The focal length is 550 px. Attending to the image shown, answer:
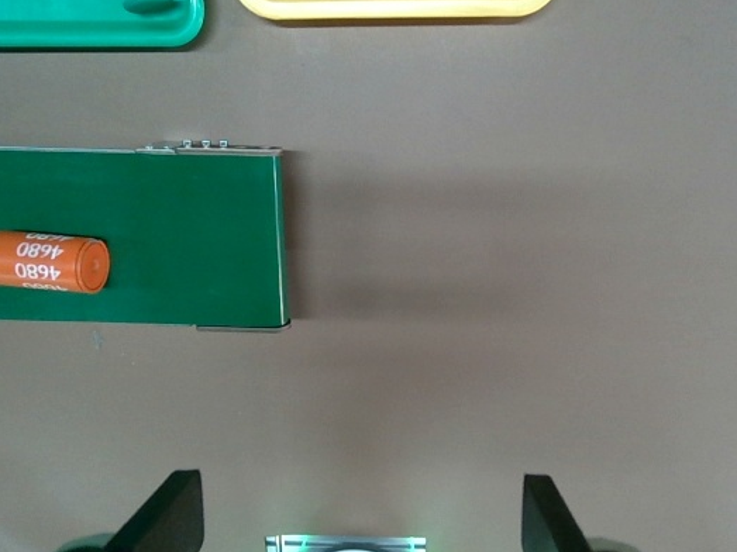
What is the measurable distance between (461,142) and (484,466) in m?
0.361

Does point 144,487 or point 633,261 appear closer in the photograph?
point 633,261

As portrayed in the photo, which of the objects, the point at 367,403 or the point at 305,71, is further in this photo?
the point at 367,403

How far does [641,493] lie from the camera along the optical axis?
608 millimetres

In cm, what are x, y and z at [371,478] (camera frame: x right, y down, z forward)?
(0.4, 23.3, 62.4)

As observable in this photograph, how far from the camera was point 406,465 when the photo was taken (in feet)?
2.015

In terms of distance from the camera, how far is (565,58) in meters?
0.459

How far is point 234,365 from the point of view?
583 millimetres

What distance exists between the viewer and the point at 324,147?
499mm

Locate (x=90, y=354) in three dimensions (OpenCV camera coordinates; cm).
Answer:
(-29.2, 8.3, 59.0)

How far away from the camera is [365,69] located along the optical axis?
0.474 m

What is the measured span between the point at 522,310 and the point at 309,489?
32.4 cm

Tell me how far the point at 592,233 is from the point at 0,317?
1.787 feet

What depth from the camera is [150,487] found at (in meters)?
0.649

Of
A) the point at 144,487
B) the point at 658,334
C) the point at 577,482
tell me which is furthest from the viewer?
the point at 144,487

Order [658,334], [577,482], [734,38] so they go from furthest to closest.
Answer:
[577,482]
[658,334]
[734,38]

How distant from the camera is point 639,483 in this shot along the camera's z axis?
60.4cm

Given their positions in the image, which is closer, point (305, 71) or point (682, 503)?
point (305, 71)

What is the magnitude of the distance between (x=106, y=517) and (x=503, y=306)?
538 millimetres

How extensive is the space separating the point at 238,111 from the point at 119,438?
39.2cm

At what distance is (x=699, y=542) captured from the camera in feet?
2.058

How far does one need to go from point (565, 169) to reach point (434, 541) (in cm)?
46.2

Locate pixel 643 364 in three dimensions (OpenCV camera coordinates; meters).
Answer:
(0.289, 0.093, 0.552)
